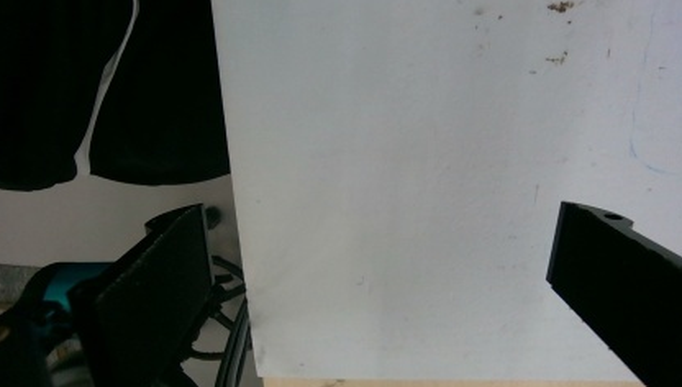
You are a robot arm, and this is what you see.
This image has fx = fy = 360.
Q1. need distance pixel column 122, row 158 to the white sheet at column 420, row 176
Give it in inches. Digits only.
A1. 12.3

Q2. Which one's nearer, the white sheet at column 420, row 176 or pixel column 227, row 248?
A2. white sheet at column 420, row 176

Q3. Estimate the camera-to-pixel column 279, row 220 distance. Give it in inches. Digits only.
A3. 11.4

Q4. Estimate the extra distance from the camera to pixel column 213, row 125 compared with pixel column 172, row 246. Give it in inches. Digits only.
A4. 11.5

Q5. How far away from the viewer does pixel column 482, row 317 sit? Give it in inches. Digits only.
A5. 12.1

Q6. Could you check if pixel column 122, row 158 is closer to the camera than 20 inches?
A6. Yes.

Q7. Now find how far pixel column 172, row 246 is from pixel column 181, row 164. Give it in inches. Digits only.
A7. 13.7

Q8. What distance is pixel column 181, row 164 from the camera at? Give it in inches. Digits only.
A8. 15.5

